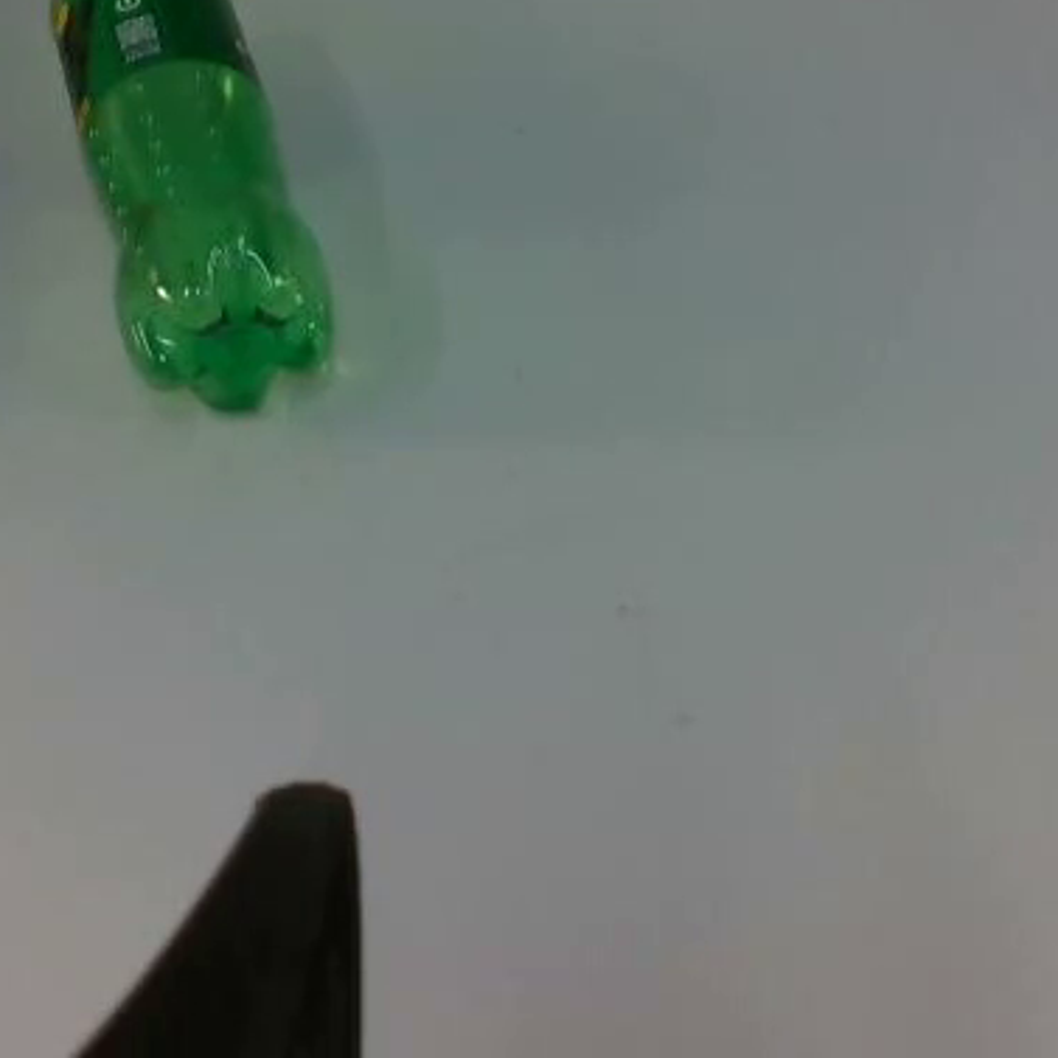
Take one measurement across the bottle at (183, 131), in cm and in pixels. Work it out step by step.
Actual span ≈ 5.7 cm
Opposite edges: (84, 153), (268, 113)
Apparent span = sqrt((268 - 84)^2 + (153 - 113)^2) = 188 px
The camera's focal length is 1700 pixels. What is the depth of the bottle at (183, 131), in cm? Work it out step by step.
Distance = focal length * actual span / apparent span = 1700 * 5.7 / 188 = 51.5 cm
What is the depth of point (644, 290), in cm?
53.5
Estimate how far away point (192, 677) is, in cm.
44.7
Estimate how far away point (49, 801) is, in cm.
42.5
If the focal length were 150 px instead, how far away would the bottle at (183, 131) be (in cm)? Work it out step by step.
Distance = focal length * actual span / apparent span = 150 * 5.7 / 188 = 4.5 cm
